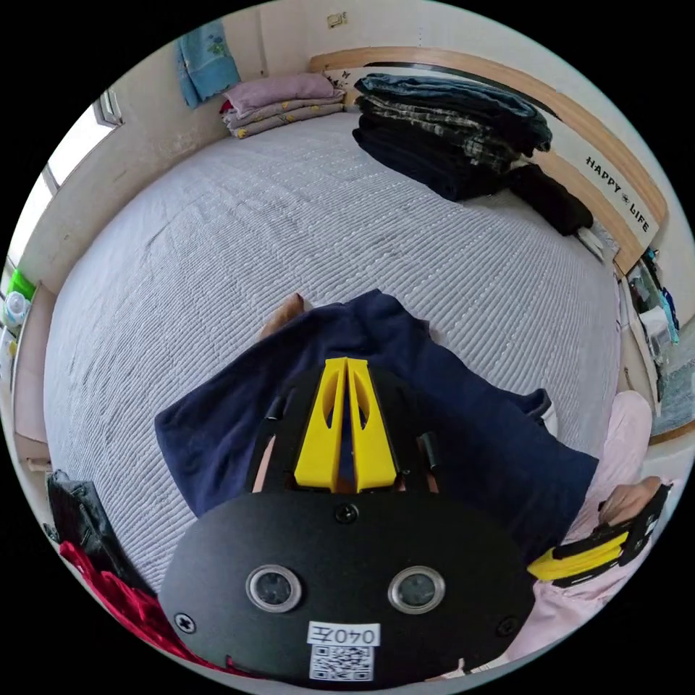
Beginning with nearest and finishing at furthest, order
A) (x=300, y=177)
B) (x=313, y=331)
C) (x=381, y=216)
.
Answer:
1. (x=313, y=331)
2. (x=381, y=216)
3. (x=300, y=177)

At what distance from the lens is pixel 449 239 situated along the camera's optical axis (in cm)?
29.3

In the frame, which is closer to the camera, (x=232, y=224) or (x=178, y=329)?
(x=178, y=329)

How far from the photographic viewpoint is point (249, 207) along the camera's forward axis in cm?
33.9

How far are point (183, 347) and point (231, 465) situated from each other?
0.183 m

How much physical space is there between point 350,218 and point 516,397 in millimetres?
368

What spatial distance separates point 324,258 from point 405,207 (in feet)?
0.670

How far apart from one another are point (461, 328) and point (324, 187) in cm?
39.9

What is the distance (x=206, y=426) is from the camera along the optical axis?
0.182 meters

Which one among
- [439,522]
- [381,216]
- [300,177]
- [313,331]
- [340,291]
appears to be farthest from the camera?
[300,177]

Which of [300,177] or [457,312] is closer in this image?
[457,312]

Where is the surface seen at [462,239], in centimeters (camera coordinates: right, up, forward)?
(19.5, 20.1, 29.4)

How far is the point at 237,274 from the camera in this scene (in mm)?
273

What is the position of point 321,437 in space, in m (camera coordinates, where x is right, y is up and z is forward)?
(-0.012, -0.032, 0.074)

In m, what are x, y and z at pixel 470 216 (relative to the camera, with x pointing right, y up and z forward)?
(0.245, 0.282, 0.319)

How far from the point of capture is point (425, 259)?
27.7 centimetres

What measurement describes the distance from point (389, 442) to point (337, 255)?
10.84 inches

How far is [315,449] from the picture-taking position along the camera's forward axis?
69 mm

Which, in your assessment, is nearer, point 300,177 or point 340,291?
point 340,291

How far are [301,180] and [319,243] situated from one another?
25.9cm

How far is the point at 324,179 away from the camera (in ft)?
1.203

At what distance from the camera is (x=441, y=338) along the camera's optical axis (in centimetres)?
23.3

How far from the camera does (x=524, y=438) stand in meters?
0.155
